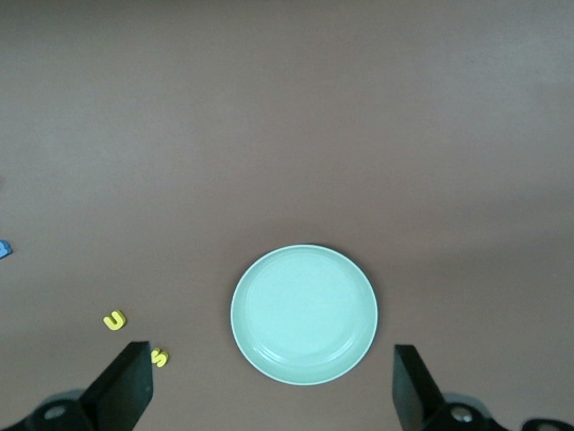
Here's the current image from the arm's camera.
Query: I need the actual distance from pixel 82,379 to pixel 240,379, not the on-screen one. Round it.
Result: 23 cm
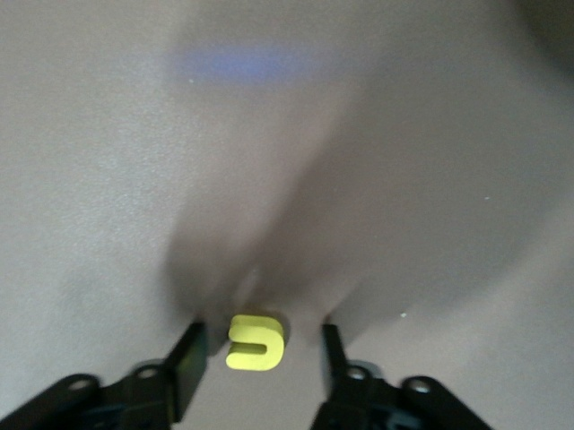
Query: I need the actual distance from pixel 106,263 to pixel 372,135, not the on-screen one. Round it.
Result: 12 cm
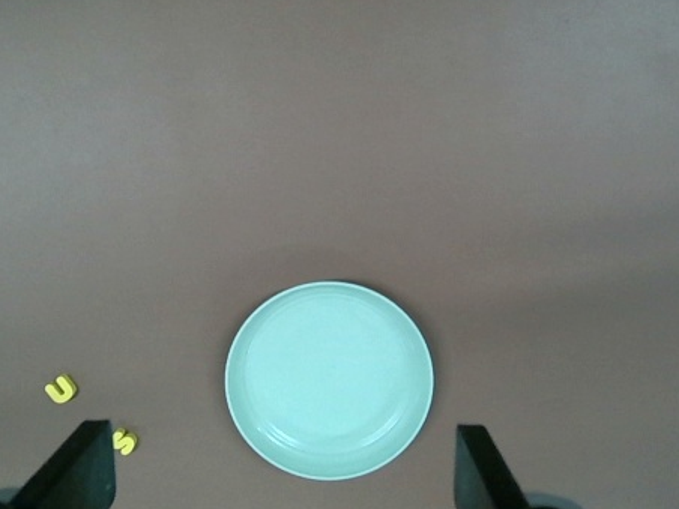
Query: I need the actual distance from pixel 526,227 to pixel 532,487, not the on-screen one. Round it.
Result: 27 cm
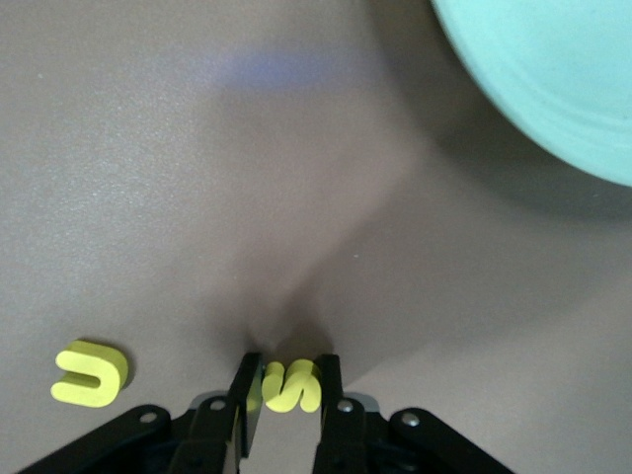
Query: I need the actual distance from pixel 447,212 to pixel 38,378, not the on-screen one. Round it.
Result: 17 cm
